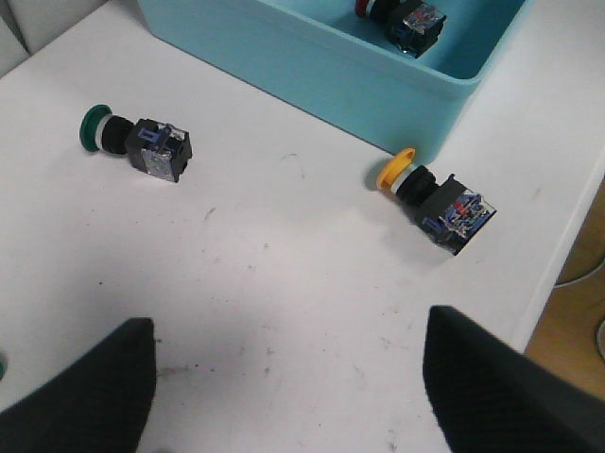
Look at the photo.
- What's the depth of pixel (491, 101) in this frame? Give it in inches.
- Looks like 16.1 inches.
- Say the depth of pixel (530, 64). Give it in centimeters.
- Somewhere near 43.2 centimeters.
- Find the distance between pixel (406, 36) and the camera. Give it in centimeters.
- 42.2 centimeters from the camera.
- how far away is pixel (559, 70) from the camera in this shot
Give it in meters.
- Around 0.429 meters.
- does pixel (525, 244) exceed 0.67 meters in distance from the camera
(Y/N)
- N.
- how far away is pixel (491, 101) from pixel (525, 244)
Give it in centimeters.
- That's roughly 13.9 centimeters.
